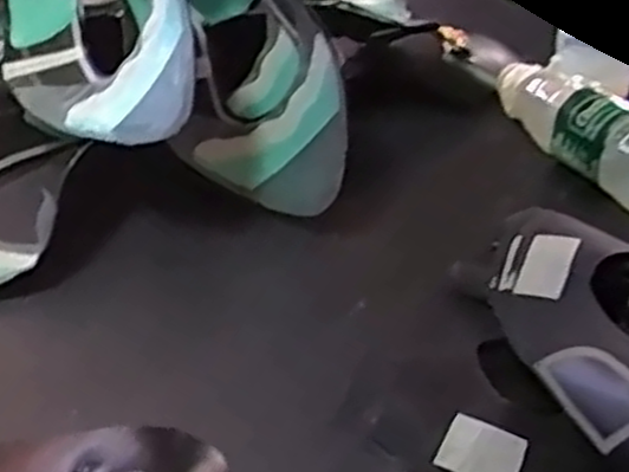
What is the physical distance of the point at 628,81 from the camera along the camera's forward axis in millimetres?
737

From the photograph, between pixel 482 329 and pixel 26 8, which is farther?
pixel 26 8

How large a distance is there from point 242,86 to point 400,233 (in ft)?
0.556

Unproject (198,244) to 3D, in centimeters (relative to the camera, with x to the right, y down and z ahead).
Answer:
(-8.2, 0.6, 62.6)

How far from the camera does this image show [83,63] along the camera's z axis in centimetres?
69.4

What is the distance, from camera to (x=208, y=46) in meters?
0.698

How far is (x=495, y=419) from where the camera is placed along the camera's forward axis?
0.481 metres

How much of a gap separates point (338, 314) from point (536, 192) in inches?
7.96

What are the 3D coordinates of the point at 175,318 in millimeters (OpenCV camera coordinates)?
(-88, 53, 564)

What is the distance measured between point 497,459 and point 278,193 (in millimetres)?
266

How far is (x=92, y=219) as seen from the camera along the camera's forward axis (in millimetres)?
674

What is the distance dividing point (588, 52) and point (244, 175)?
0.317 metres

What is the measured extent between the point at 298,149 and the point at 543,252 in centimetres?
19.4

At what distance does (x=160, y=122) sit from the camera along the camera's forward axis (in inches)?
23.86

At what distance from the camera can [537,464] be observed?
0.467m

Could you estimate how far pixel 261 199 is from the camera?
660mm

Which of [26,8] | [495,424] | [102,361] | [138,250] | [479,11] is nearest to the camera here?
[495,424]

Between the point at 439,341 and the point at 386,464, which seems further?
the point at 439,341

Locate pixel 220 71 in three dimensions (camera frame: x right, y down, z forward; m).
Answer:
(-0.074, -0.130, 0.704)

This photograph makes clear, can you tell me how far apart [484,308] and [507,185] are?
14.8 centimetres

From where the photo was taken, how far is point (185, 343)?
1.802ft

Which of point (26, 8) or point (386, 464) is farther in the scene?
point (26, 8)

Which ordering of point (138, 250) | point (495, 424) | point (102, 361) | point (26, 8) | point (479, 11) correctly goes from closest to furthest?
1. point (495, 424)
2. point (102, 361)
3. point (138, 250)
4. point (26, 8)
5. point (479, 11)
